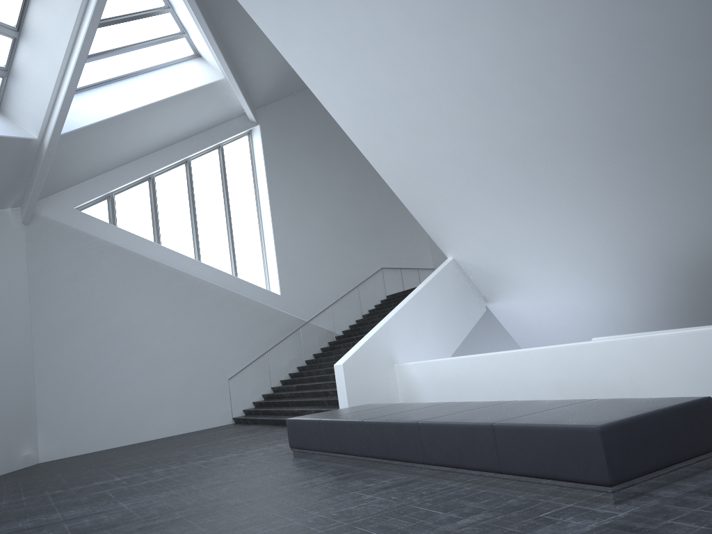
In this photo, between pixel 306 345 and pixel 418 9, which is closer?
pixel 418 9

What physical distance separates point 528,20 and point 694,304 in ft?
23.3

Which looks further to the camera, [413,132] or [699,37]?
[413,132]

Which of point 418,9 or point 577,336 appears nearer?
point 418,9

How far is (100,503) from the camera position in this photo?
762 cm

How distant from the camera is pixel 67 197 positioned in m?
15.7

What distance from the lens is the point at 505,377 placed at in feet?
34.9

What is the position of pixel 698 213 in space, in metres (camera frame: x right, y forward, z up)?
(5.49, 9.89, 0.86)

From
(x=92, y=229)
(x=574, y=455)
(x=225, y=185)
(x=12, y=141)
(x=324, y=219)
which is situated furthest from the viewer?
(x=324, y=219)

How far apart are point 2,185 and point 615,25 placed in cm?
1233

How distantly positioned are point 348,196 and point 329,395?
33.6 feet

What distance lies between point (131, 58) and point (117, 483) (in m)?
11.0

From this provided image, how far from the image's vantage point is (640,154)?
950 centimetres

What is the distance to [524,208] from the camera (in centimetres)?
1277

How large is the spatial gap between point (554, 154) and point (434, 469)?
6511mm

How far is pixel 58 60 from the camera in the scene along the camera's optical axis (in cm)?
1237

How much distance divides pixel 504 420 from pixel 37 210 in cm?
1347

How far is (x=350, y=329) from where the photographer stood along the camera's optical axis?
21.2 metres

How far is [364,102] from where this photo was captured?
12726 millimetres

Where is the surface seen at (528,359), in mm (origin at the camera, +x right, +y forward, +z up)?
(2850, 10171, -1520)

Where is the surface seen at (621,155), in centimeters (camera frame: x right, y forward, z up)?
(420, 974, 176)

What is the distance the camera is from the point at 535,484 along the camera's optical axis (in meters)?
5.12

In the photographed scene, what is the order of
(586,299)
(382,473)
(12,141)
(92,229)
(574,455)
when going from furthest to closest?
1. (92,229)
2. (586,299)
3. (12,141)
4. (382,473)
5. (574,455)
